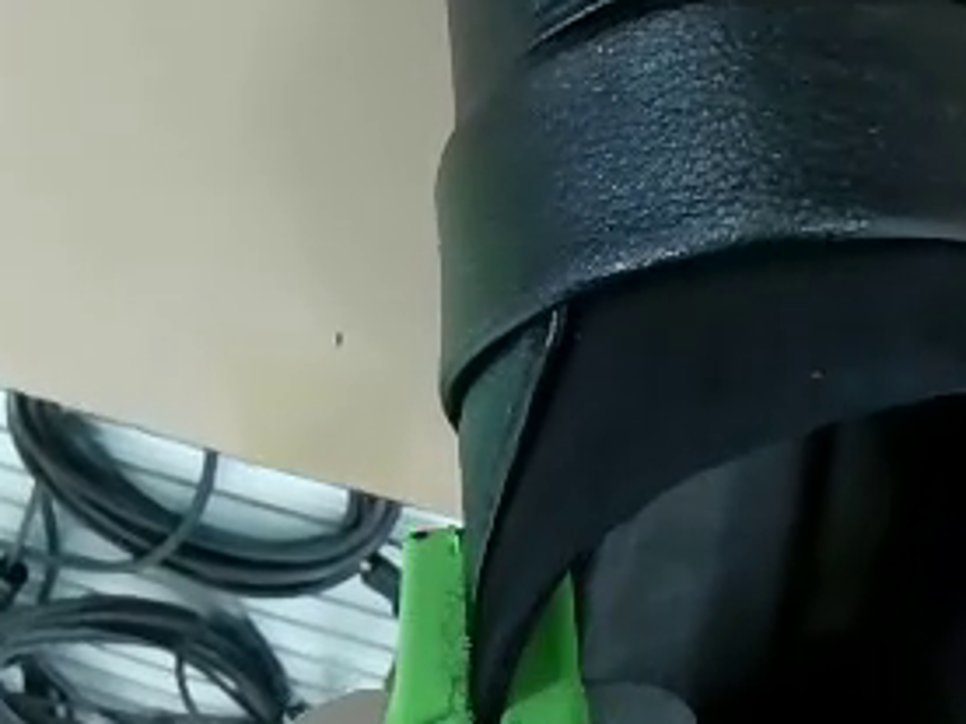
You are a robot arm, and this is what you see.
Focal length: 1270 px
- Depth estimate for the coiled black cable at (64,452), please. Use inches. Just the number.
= 22.1
